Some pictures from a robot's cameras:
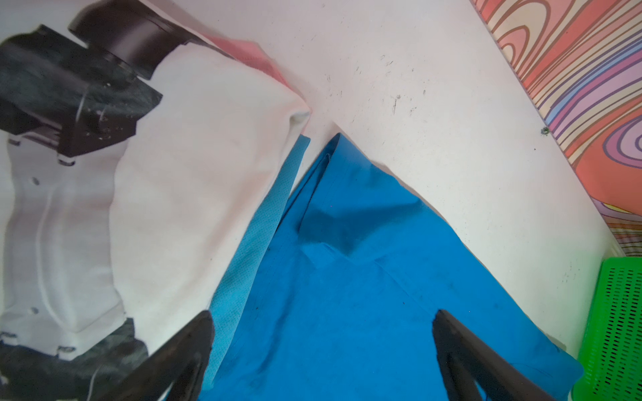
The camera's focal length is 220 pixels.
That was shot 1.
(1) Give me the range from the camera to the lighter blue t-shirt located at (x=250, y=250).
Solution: 16.6 centimetres
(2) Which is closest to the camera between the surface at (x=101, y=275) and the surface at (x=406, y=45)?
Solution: the surface at (x=101, y=275)
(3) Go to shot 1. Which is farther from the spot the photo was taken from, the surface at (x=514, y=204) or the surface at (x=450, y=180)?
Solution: the surface at (x=514, y=204)
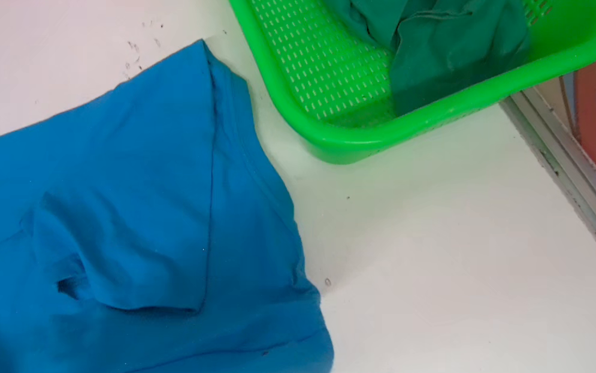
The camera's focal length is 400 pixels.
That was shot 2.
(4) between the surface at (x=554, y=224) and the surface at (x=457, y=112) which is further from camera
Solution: the surface at (x=554, y=224)
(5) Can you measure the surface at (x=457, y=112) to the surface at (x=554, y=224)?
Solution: 14.5 centimetres
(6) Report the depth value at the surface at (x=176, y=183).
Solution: 36.0 centimetres
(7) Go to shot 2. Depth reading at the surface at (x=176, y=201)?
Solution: 35.4 centimetres
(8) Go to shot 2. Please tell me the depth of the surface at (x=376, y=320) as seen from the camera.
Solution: 32.1 centimetres
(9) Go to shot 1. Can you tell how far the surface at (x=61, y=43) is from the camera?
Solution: 11.1 centimetres
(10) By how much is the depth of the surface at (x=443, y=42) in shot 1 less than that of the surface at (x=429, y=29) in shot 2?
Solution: 9.3 centimetres
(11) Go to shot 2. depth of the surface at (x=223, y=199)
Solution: 35.6 centimetres
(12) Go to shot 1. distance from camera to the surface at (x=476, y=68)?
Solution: 32.5 centimetres
